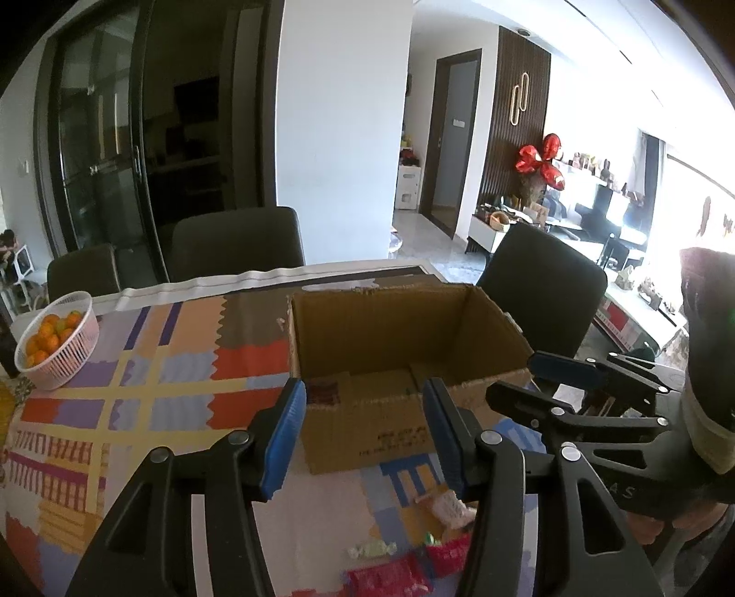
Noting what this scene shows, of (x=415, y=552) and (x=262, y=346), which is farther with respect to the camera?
(x=262, y=346)

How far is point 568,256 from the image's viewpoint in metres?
0.618

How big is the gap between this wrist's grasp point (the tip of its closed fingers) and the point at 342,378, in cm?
25.7

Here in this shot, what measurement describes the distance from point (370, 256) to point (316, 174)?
55.2 cm

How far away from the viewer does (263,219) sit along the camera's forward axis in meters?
0.692

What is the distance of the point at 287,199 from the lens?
1238mm

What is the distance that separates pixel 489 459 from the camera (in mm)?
68

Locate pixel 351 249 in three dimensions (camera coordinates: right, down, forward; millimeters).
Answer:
(-69, -341, 1499)

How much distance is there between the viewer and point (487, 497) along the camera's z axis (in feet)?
0.177

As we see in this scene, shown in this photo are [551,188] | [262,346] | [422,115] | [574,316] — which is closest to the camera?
[262,346]

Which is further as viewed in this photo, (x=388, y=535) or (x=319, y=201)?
(x=319, y=201)

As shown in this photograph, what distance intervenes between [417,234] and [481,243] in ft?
2.461

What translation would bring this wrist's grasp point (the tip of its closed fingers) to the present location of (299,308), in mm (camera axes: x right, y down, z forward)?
(-70, -39, 175)

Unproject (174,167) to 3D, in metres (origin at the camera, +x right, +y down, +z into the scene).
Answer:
(-2.229, -1.709, 2.453)

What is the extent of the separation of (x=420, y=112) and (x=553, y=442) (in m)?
3.951

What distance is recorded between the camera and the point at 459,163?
9.329 ft

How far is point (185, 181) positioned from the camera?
98.27 inches

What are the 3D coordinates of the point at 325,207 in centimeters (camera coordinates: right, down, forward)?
(-18.7, -51.7, 131.7)

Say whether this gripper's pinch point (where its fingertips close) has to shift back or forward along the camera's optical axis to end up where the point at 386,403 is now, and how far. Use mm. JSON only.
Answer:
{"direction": "forward", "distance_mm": 71}

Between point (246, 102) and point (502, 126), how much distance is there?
205.2 centimetres

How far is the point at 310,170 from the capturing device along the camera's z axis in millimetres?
1182

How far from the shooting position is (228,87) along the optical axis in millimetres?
983

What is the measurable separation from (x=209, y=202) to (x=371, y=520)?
340.5 cm

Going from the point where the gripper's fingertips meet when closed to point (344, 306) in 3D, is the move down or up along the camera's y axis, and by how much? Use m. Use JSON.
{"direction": "up", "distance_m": 0.042}

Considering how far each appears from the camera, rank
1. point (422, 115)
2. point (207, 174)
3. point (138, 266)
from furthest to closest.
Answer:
point (422, 115) > point (207, 174) > point (138, 266)

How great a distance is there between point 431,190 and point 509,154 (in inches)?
55.67

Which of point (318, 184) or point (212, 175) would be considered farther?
point (212, 175)
